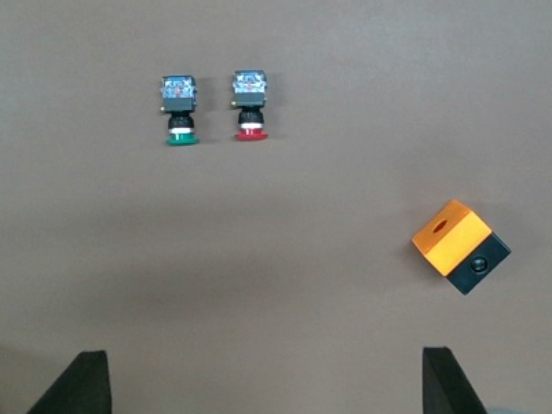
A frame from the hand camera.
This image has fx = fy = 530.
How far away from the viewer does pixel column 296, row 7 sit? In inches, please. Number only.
23.8
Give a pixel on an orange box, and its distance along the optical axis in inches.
column 459, row 245, 22.5 inches
